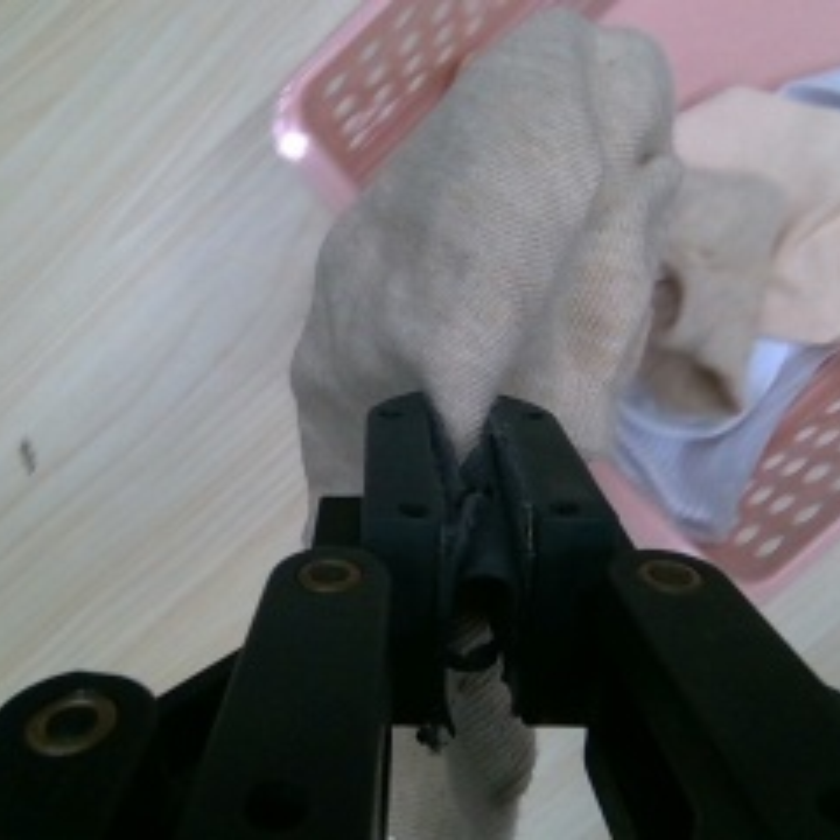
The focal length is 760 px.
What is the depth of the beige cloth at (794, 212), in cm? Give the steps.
Real size: about 8.1 cm
Edges: (764, 335), (820, 111)
Size in the image = sqrt((820 - 764)^2 + (335 - 111)^2) = 231 px
Distance = focal length * real size / size in the image = 760 * 8.1 / 231 = 26.6 cm
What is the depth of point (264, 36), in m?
0.312
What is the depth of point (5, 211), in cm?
32.5
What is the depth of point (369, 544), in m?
0.079
